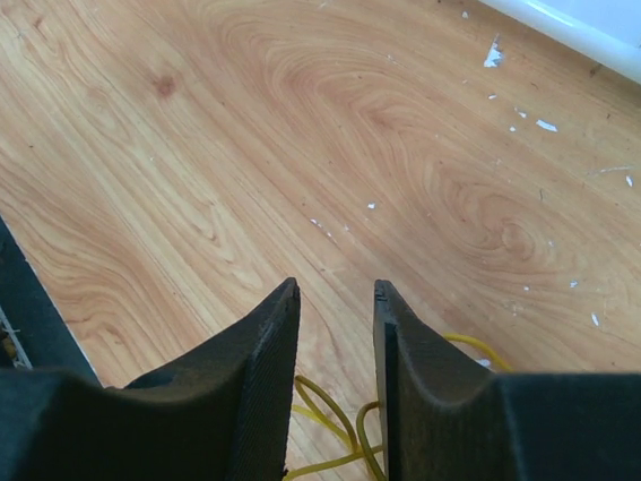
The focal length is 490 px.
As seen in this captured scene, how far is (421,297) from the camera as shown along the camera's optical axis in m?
0.187

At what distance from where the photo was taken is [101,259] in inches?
9.74

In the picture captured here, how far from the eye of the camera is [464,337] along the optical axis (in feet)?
0.576

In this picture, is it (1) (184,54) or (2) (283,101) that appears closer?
(2) (283,101)

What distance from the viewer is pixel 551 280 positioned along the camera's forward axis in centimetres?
17.2

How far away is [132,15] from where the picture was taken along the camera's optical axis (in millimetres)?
301

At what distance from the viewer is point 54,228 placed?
26.5cm

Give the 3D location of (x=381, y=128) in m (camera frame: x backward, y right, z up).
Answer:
(-0.217, 0.028, 0.050)

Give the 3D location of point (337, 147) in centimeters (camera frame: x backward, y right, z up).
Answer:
(-22.1, 0.8, 4.2)

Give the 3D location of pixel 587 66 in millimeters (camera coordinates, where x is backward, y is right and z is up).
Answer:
(-192, 111, 73)

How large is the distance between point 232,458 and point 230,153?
0.189 meters

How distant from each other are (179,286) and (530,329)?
151mm

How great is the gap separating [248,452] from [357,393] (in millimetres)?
108

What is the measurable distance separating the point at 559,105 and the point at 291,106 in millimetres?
122

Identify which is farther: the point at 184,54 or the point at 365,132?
the point at 184,54

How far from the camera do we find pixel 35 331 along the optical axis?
257 mm

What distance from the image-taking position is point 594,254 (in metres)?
0.170

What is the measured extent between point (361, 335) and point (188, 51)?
18.8 centimetres

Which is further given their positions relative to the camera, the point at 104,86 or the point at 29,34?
the point at 29,34

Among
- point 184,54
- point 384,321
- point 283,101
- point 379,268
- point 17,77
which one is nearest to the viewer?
point 384,321

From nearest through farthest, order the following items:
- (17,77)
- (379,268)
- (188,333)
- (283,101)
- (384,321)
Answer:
1. (384,321)
2. (379,268)
3. (188,333)
4. (283,101)
5. (17,77)

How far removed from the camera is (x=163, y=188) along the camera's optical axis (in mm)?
249

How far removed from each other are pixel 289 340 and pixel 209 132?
0.505 ft
